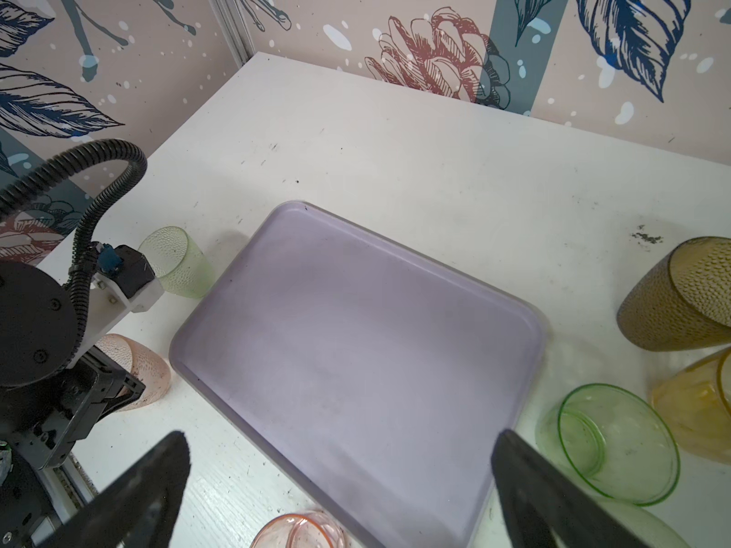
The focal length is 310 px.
**Question:** Which would the camera see as farther away: the spot at pixel 531,403 or the spot at pixel 644,209? Answer in JSON.
**Answer:** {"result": "spot at pixel 644,209"}

**Question:** Straight-line distance, the spot at pixel 49,230 to the flat lavender tray located at 355,355 in centimeters? Answer in JSON.
**Answer:** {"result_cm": 63.3}

**Question:** Is it the flat lavender tray located at 355,355 or the spot at pixel 49,230 that's closer to the camera? Answer in JSON.
**Answer:** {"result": "flat lavender tray located at 355,355"}

**Question:** the depth at the spot at pixel 135,39 in centimeters? Answer in JSON.
**Answer:** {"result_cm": 53.3}

**Question:** Is the spot at pixel 371,367 nearer than 60 cm to the camera or not? Answer in JSON.
**Answer:** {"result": true}

**Question:** How far into the scene is the spot at pixel 249,522, counting from the camera in centimeters? Answer in JSON.
**Answer:** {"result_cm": 30.1}

**Question:** Along the viewing direction, how far away is the spot at pixel 478,392 in centimeters? Answer in JSON.
**Answer:** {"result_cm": 32.8}

**Question:** How far does the spot at pixel 371,367 sit from the spot at pixel 644,209 in centimeters? Answer in JSON.
**Answer:** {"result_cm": 37.6}

